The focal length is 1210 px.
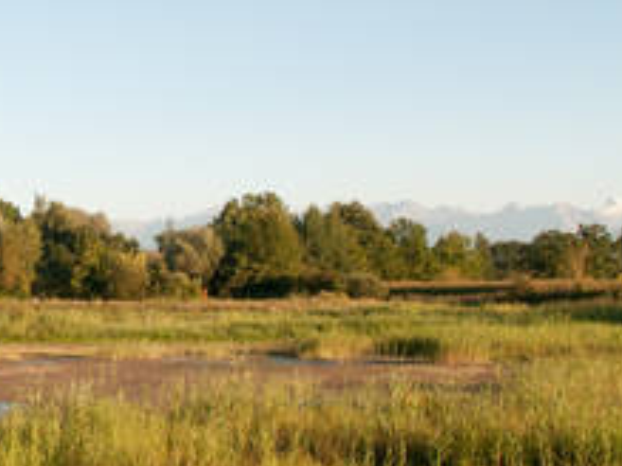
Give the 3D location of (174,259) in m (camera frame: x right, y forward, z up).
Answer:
(-8.92, 79.15, -1.79)

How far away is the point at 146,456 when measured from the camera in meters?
10.0

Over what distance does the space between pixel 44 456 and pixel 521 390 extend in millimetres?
6496

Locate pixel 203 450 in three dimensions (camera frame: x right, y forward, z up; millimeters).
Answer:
(-923, 10324, -1825)

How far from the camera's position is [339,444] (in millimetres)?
11344

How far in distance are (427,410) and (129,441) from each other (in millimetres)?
3884

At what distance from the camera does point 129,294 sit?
67055 mm

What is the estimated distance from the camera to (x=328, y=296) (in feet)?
211

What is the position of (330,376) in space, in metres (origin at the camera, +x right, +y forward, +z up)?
(0.28, 21.93, -2.50)

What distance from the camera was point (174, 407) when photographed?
12262 millimetres

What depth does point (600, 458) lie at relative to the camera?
421 inches

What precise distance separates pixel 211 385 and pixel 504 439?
5045 mm

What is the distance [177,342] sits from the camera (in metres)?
32.8

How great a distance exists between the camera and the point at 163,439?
10.4 meters

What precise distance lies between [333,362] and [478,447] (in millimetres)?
15707

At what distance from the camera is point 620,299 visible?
50328 mm

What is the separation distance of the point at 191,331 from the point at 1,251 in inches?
1227

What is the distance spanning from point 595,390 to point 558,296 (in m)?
41.8
